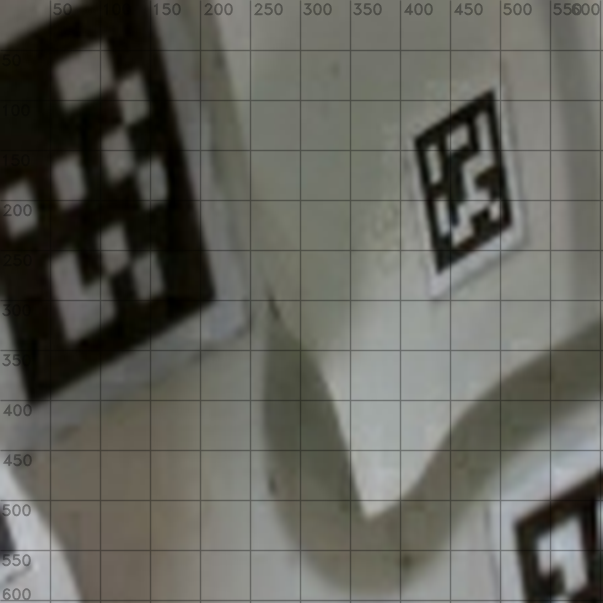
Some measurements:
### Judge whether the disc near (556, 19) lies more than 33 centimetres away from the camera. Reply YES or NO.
NO

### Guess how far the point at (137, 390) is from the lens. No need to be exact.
9 centimetres.

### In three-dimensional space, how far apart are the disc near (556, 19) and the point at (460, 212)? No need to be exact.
I get 3 centimetres.

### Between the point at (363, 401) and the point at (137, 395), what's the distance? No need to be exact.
roughly 13 centimetres

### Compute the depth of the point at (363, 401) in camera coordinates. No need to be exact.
The depth is 21 centimetres.

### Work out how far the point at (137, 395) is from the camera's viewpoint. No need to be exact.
It's roughly 9 centimetres from the lens.

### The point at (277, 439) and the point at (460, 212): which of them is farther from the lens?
Looks like the point at (460, 212).

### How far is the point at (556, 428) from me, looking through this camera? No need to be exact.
9 centimetres or so.

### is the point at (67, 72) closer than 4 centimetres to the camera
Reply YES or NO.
NO

